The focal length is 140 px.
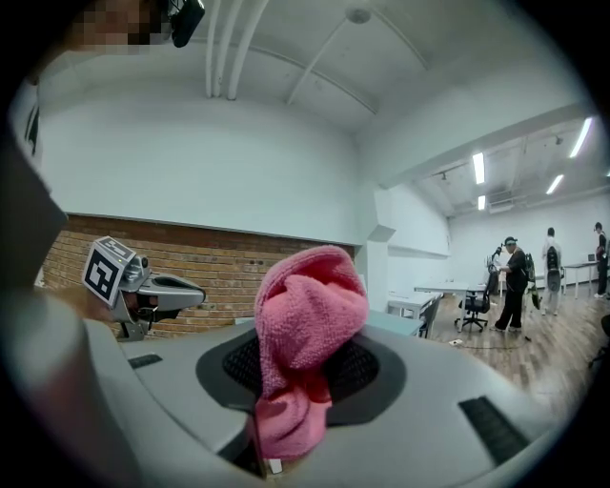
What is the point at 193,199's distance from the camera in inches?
31.94

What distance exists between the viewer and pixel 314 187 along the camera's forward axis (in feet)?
4.276

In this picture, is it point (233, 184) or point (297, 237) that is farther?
point (297, 237)

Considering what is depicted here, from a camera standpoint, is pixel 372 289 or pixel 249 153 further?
pixel 372 289

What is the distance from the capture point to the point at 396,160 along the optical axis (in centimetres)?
126.2

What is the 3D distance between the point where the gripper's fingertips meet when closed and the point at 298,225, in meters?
1.082

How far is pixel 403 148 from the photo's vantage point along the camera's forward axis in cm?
117.9

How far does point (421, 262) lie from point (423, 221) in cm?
92.5

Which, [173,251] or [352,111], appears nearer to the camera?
[173,251]

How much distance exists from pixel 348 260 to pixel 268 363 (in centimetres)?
8.3

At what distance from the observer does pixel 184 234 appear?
85.8cm

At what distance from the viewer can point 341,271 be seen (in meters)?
0.092

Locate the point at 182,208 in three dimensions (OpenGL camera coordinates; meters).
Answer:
(-0.812, 0.222, -0.772)

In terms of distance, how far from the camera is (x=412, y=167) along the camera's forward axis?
112.5 cm

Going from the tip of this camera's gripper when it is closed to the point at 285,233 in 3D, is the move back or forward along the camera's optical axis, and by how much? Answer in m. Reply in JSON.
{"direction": "forward", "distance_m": 1.000}

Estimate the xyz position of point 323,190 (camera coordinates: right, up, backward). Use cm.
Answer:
(18.6, 50.7, -135.8)

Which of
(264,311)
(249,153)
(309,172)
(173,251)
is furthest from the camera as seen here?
(309,172)

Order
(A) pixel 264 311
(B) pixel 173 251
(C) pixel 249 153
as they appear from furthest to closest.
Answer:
(C) pixel 249 153 > (B) pixel 173 251 > (A) pixel 264 311

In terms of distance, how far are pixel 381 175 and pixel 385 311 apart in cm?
158.3

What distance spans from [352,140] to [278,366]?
2404mm

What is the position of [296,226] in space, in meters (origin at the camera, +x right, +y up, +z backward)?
(-0.064, 0.125, -1.163)

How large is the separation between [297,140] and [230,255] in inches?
50.46

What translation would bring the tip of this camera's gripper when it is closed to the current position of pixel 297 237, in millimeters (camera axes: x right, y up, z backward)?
(-49, 84, -1064)

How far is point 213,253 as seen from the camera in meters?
0.949

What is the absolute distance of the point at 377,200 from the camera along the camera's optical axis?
1.433 metres

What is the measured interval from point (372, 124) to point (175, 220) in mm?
2380

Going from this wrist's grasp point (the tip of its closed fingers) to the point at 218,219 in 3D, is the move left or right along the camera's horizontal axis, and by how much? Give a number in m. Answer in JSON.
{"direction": "left", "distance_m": 0.575}
